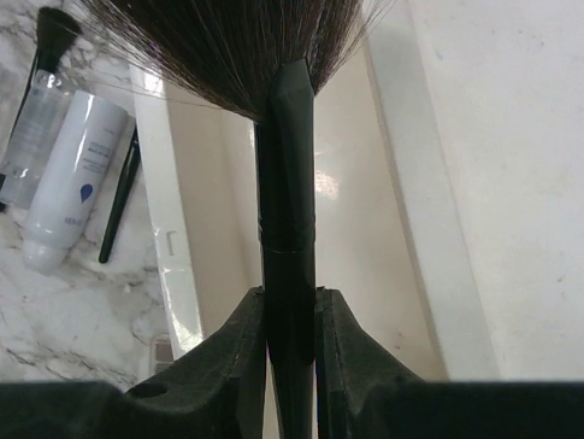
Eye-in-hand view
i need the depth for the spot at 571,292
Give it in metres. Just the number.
0.143
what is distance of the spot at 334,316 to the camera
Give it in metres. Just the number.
0.113
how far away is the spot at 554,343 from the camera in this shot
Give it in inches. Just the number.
5.6
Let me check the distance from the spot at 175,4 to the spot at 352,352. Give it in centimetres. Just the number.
7.2
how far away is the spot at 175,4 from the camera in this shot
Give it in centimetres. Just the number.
8.7
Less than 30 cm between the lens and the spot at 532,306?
Yes.
